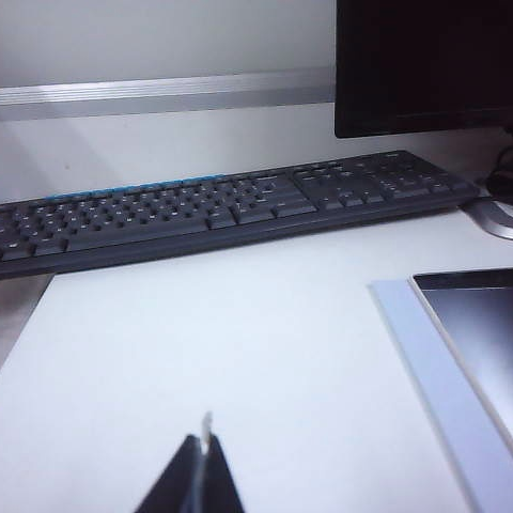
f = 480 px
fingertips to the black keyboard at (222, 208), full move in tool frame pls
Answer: 1.9 cm to the left, 8.8 cm down and 32.5 cm forward
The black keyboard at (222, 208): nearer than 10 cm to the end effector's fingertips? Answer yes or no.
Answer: no
